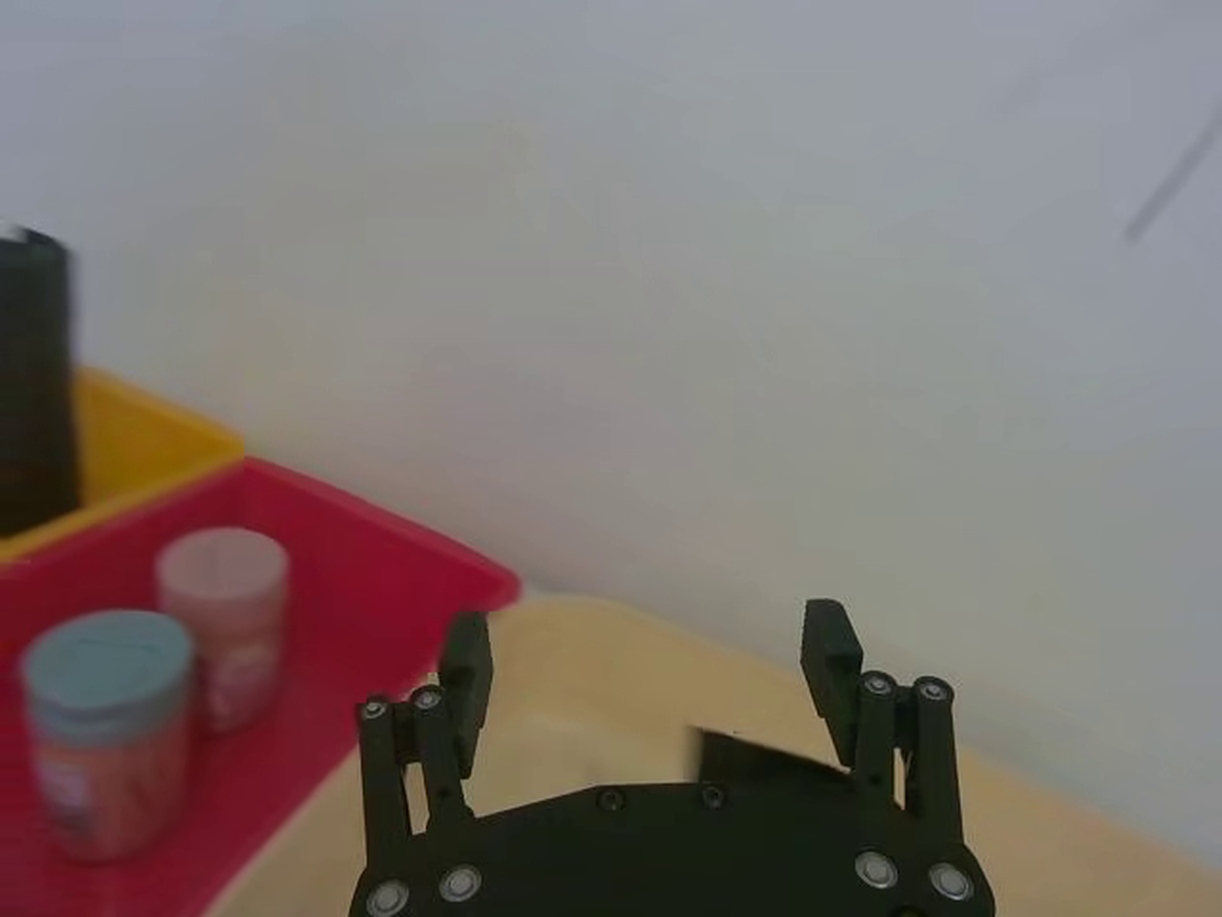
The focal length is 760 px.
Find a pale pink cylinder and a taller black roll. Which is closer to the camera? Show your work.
Pale pink cylinder: at (222, 577), depth ~ 31.2 cm
Taller black roll: at (41, 478), depth ~ 39.4 cm
Compare the depths: 31.2 < 39.4
Closer to the camera: pale pink cylinder
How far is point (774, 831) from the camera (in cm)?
10.5
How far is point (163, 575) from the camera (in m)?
0.305
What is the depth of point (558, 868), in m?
0.101
